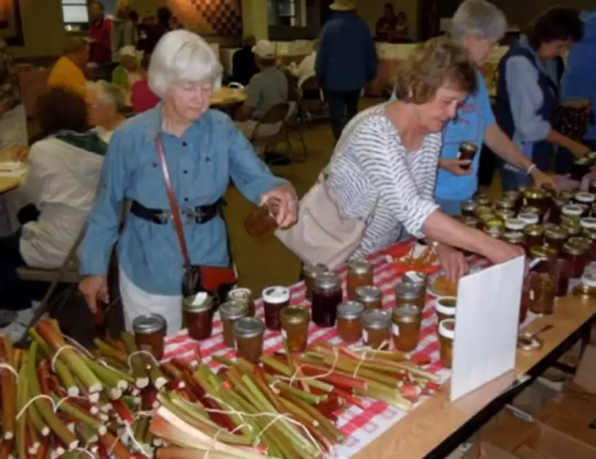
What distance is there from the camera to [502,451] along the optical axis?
1.65m

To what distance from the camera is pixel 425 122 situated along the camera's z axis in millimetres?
1967

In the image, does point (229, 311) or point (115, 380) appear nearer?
point (115, 380)

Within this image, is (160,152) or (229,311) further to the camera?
(160,152)

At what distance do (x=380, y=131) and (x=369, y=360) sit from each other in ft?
2.27

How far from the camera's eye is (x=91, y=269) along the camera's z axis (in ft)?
6.88

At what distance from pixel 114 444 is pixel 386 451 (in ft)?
1.71

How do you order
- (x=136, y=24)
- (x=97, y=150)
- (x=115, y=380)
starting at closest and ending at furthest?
(x=115, y=380) → (x=97, y=150) → (x=136, y=24)

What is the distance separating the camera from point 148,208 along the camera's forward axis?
2.11 meters

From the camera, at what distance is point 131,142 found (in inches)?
80.6

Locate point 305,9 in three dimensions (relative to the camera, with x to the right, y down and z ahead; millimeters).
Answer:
(149, -4497, 14133)

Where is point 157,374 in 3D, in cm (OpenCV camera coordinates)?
(-29, 30, 143)

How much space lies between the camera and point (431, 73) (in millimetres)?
1862

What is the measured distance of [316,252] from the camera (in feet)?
7.07

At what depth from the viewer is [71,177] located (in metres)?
3.14

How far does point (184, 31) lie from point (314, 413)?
3.99ft

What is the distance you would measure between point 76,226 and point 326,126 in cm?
645

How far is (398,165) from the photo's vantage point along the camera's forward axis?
76.2 inches

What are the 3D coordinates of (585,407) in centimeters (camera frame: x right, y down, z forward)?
(77, 48, 185)

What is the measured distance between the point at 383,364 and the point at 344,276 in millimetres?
613

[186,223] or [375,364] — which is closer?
[375,364]

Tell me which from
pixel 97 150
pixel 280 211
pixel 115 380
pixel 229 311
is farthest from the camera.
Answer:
pixel 97 150

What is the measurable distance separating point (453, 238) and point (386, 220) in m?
0.41
